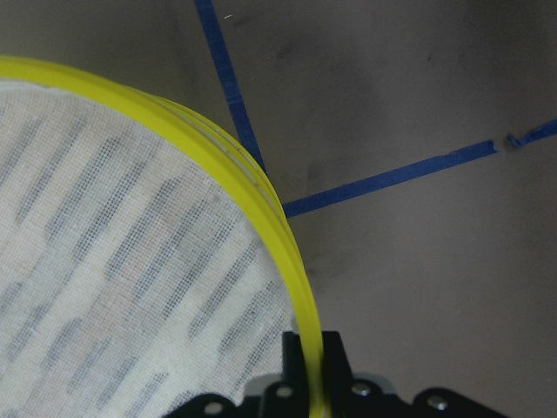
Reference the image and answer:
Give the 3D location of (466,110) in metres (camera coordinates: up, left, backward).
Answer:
(0.063, -0.119, -0.261)

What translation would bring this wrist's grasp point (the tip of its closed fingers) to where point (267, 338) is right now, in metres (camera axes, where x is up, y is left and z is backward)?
(0.002, 0.018, -0.016)

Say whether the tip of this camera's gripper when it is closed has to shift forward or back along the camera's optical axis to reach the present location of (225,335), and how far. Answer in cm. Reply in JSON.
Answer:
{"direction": "forward", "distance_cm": 1.9}

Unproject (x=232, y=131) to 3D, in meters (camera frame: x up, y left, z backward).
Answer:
(0.048, 0.032, -0.256)

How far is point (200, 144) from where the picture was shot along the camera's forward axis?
132 millimetres

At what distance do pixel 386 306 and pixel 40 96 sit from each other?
0.243 m

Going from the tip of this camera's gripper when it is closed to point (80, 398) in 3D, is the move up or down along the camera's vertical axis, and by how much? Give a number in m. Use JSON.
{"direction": "down", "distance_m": 0.029}

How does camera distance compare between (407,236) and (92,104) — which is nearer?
(92,104)

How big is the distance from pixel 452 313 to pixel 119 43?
0.288 metres

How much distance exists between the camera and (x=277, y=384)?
0.377 ft

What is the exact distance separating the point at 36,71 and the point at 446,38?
0.227m

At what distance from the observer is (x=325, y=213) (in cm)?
27.1

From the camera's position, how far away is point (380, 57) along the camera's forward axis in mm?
252

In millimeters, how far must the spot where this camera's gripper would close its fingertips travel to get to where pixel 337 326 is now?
136

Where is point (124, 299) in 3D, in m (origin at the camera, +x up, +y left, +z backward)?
(-0.041, 0.071, -0.178)

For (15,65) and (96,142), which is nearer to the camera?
(15,65)

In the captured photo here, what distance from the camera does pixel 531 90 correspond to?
0.261 m

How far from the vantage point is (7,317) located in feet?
0.579

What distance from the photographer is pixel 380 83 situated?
255 mm

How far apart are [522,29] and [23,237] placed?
0.986 feet

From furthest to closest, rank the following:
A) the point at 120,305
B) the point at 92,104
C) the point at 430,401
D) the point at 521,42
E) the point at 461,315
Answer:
the point at 461,315
the point at 521,42
the point at 120,305
the point at 92,104
the point at 430,401

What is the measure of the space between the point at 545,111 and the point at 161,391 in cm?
28.4

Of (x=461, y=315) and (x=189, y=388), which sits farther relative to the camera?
(x=461, y=315)

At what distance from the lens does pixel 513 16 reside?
0.821ft

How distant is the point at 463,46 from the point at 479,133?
0.186 ft

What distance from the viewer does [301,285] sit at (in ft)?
0.464

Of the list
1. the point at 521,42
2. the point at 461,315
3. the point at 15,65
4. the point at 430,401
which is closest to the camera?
the point at 430,401
